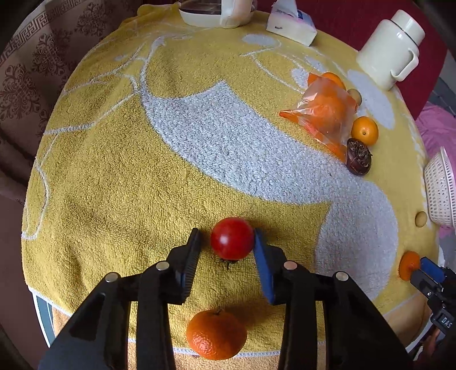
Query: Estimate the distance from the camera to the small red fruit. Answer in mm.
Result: ~106 millimetres
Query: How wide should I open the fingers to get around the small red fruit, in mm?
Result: ~28 millimetres
